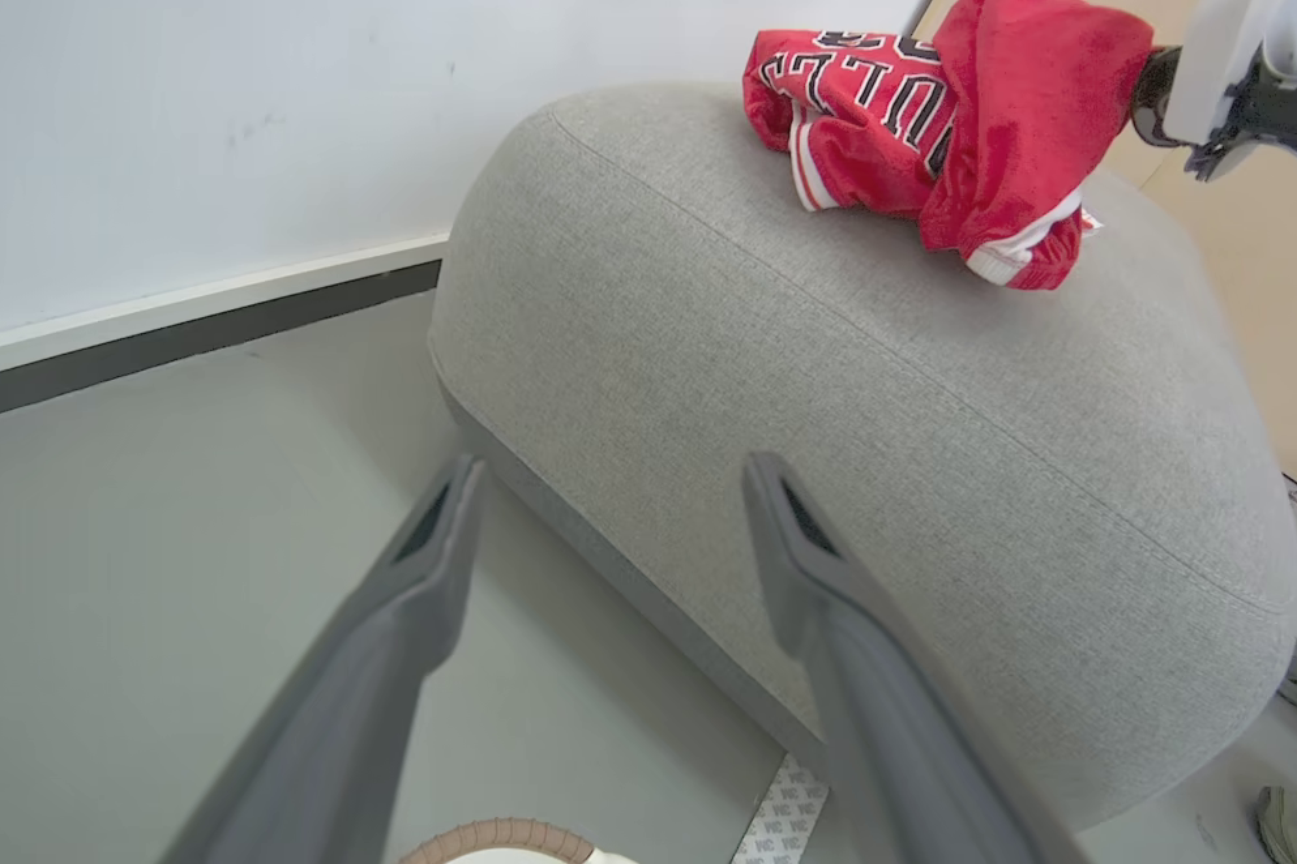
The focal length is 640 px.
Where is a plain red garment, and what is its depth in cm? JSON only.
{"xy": [949, 135], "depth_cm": 31.9}
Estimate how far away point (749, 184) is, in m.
0.369
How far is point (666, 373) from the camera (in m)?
0.366
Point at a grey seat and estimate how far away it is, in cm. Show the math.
Location: (683, 324)
Opposite edges: (431, 345), (1295, 549)
Apparent span = √((1295 − 431)² + (549 − 345)²) = 888 px
Real span ≈ 53.1 cm
Depth = focal length × real span / apparent span = 640 × 53.1 / 888 = 38.3 cm
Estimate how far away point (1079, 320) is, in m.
0.354
